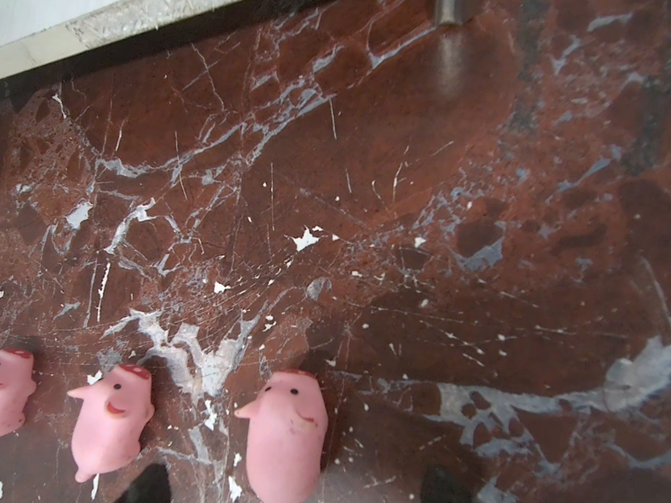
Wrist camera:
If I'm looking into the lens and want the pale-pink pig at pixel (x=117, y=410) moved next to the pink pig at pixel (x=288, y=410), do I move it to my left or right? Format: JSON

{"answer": "left"}

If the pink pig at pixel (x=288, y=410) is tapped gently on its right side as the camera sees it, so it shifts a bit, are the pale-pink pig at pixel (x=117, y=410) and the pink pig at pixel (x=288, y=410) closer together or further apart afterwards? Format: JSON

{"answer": "closer together"}

